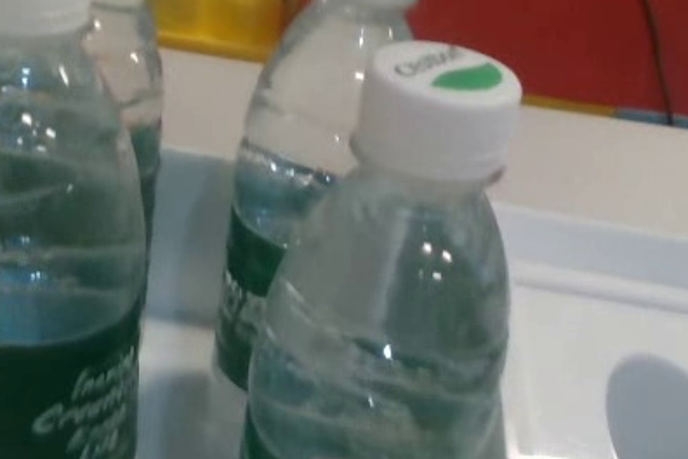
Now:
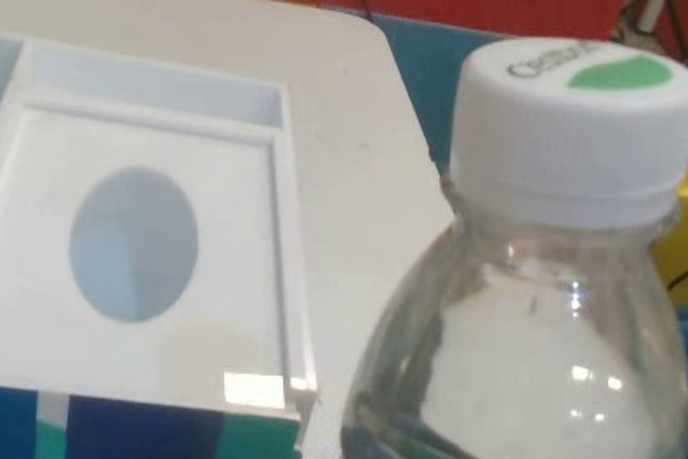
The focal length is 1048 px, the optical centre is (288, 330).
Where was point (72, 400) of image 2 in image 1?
out of view
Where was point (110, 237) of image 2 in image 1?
[641, 440]
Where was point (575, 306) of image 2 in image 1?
out of view
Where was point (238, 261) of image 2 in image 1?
out of view
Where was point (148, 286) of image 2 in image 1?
out of view
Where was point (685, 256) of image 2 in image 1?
out of view
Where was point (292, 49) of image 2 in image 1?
[652, 173]
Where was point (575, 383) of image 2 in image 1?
out of view
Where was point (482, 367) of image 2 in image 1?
out of view
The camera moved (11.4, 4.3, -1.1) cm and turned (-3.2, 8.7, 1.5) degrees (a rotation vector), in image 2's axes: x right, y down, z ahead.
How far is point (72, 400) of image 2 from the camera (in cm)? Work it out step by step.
In image 1: out of view, so can't triangulate
Depth ≈ 27.4 cm
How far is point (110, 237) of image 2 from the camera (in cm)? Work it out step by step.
In image 1: (641, 440)
Lens distortion: small
Corrected for the turn = (641, 440) rotated by (3.2, -8.7, -1.5) degrees = (472, 371)
Parallax in x = 472 − 110 = 362 px
Pixels from centre = 472 − 288 = 184 px
Depth = (focal length × move right − pixels from centre × move ahead) / parallax = (1048 × 11.4 − 184 × (-1.1)) / 362 = (11947.2 − (-202.4)) / 362 = 12149.6 / 362 = 33.6 cm
